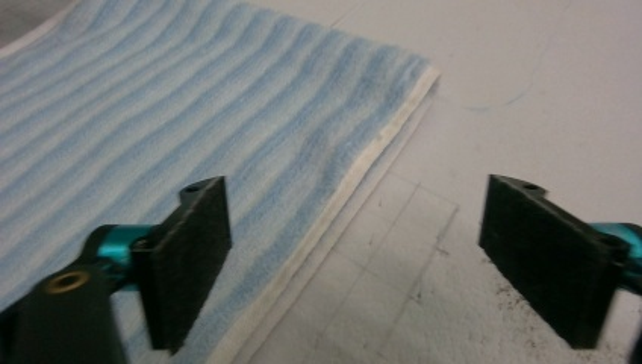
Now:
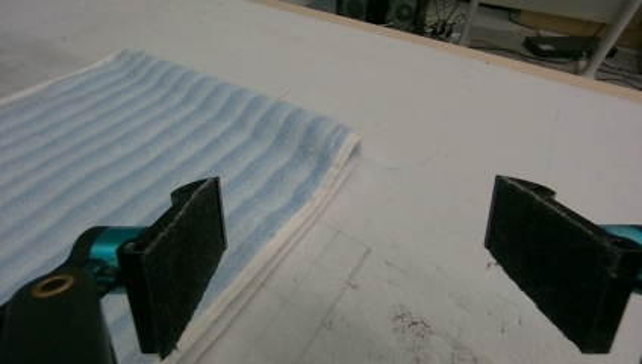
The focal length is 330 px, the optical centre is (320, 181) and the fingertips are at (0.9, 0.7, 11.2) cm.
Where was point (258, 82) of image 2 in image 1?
[306, 6]
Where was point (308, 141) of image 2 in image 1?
[373, 73]
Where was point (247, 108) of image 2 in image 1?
[296, 39]
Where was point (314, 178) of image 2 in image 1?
[381, 114]
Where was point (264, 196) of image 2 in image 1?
[321, 144]
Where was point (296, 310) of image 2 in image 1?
[376, 279]
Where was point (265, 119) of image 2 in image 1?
[318, 50]
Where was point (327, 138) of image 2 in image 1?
[400, 70]
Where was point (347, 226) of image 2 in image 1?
[428, 179]
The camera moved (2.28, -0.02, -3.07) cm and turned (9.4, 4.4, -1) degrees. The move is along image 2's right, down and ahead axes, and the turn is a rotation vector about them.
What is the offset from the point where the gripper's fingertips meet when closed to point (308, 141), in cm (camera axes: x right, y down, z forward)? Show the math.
Same point in image 1: (373, 73)
Lens distortion: small
Corrected for the turn = (373, 73) rotated by (-9.4, -4.4, 1) degrees = (347, 132)
Disparity in x = 347 - 308 = 39 px
Pixels from centre = 347 - 320 = 27 px
Depth = (focal length * move right - pixels from centre * move ahead) / disparity = (330 * 2.28 - 27 * (-3.07)) / 39 = (752.4 - (-82.89)) / 39 = 835.29 / 39 = 21.4 cm
Right of the camera = (x - centre x) * depth / focal length = (308 - 320) * 21.4 / 330 = -0.8 cm
Down from the camera = (y - centre y) * depth / focal length = (141 - 181) * 21.4 / 330 = -2.6 cm
From the fingertips = (right, down, depth) - fingertips = (-0.8, -2.6, 21.4) - (0.9, 0.7, 11.2) = (-1.7, -3.3, 10.2) cm
Between the fingers? no
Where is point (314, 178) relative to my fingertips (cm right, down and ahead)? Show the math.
Same point in image 1: (381, 114)
Lens distortion: small
Corrected for the turn = (381, 114) rotated by (-9.4, -4.4, 1) degrees = (355, 170)
Disparity in x = 355 - 314 = 41 px
Pixels from centre = 355 - 320 = 35 px
Depth = (focal length * move right - pixels from centre * move ahead) / disparity = (330 * 2.28 - 35 * (-3.07)) / 41 = (752.4 - (-107.45)) / 41 = 859.85 / 41 = 21.0 cm
Right of the camera = (x - centre x) * depth / focal length = (314 - 320) * 21.0 / 330 = -0.4 cm
Down from the camera = (y - centre y) * depth / focal length = (178 - 181) * 21.0 / 330 = -0.2 cm
From the fingertips = (right, down, depth) - fingertips = (-0.4, -0.2, 21.0) - (0.9, 0.7, 11.2) = (-1.3, -0.9, 9.8) cm
Between the fingers? no
